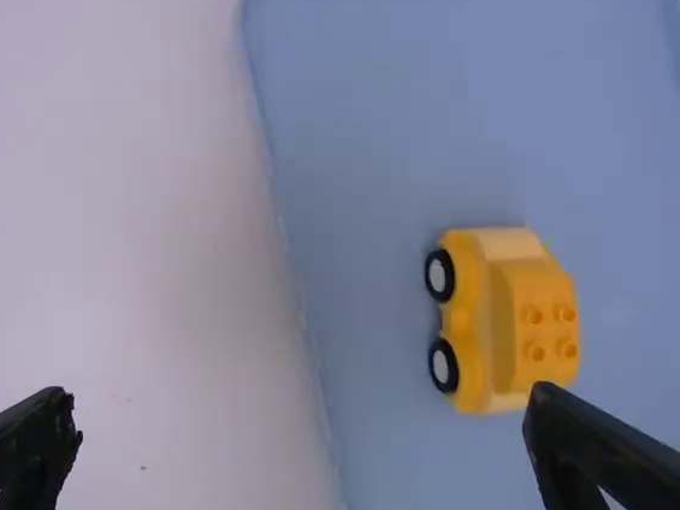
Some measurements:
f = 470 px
At full length, the car at pixel column 507, row 319 measures close to 8.9 cm.
